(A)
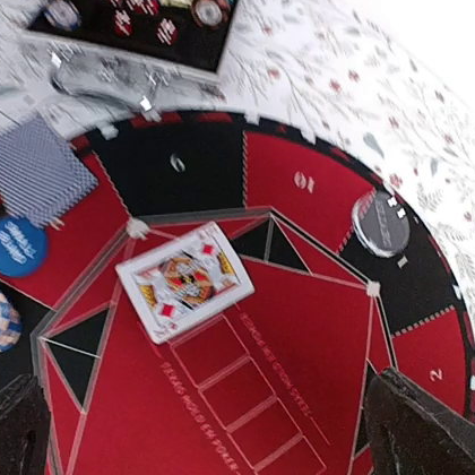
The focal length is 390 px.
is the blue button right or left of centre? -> left
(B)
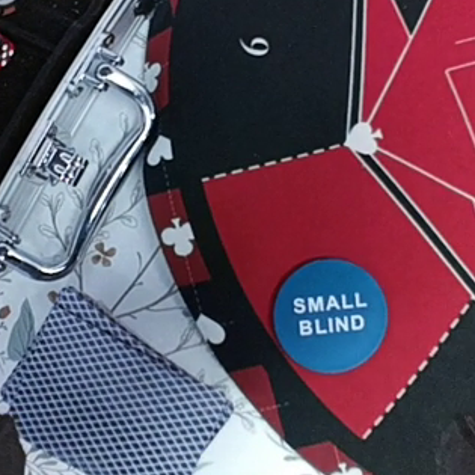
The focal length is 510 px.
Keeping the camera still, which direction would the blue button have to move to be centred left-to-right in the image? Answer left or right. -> left
